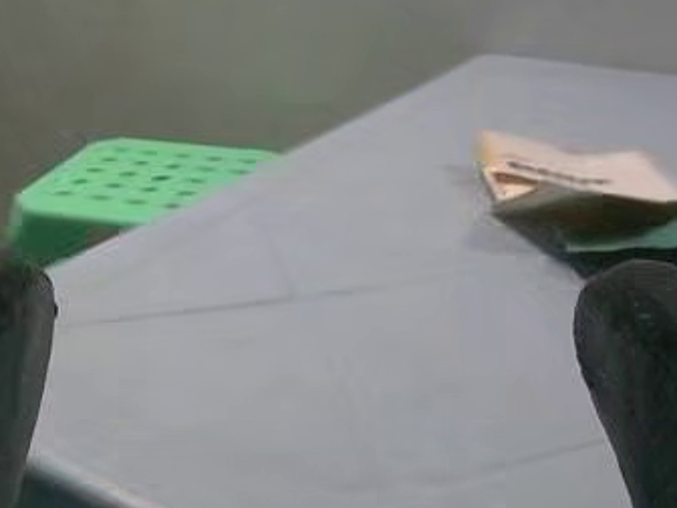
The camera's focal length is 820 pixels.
pixel <480, 317> vs pixel <341, 180> closest ... pixel <480, 317>
pixel <293, 293> depth estimate (inches) ... 12
distance between pixel <341, 180> and pixel <305, 218> (inches) ... 3
nearer of pixel <242, 293> and pixel <305, 218> ... pixel <242, 293>
point-to-point distance pixel <538, 474>–pixel <242, 293> (inches) ... 5
pixel <538, 474> camera range (inches) ... 9
